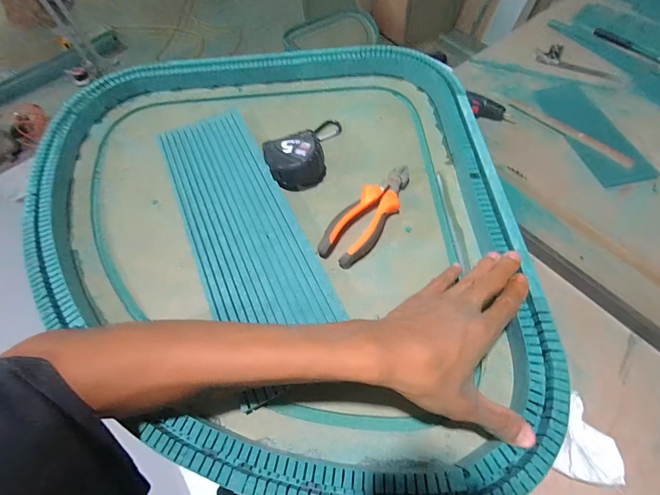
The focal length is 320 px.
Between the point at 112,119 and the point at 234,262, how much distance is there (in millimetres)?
345

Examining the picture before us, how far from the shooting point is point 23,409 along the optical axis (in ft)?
0.63

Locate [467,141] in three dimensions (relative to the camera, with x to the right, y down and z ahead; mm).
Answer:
(176, -135, 406)

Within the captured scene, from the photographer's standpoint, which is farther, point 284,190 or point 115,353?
point 284,190

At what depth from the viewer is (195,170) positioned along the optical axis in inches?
16.48

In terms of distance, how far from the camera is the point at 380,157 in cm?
44.1

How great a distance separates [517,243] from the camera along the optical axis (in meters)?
0.33

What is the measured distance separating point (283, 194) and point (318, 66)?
0.810 ft

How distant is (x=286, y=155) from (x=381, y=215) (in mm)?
138

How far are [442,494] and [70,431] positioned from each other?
0.26 metres

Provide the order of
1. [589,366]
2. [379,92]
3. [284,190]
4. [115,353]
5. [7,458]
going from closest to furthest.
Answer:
[7,458] → [115,353] → [284,190] → [379,92] → [589,366]

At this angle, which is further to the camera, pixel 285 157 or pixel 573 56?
pixel 573 56

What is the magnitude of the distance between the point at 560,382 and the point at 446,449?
11.1cm

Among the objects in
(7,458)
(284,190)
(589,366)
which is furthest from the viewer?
(589,366)

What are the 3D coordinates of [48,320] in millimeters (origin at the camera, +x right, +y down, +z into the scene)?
(-280, 73, 317)

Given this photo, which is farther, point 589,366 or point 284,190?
point 589,366

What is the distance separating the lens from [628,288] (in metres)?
0.67

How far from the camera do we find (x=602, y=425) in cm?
58.6

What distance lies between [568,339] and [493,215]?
0.50 meters

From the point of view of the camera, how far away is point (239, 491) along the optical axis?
0.794ft

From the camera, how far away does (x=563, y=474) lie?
538mm

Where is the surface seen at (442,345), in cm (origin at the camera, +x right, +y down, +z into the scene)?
(8.2, 7.1, 23.1)

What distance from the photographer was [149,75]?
507 millimetres
